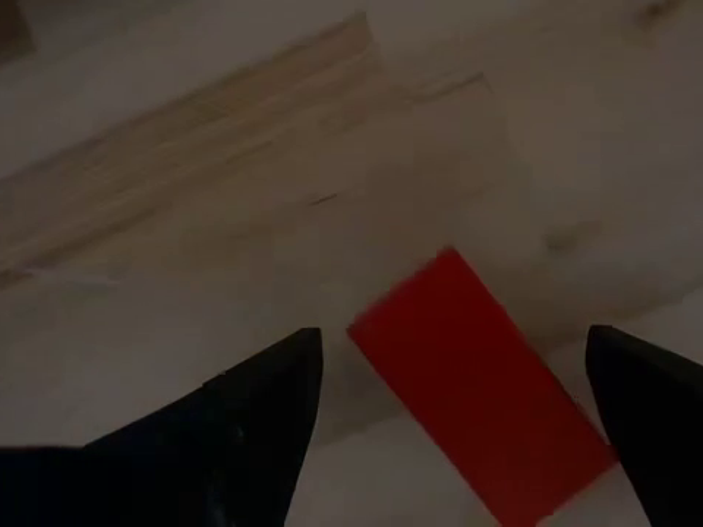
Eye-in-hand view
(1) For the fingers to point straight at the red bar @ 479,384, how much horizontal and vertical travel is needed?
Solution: 0.3 centimetres to the right and 0.2 centimetres down.
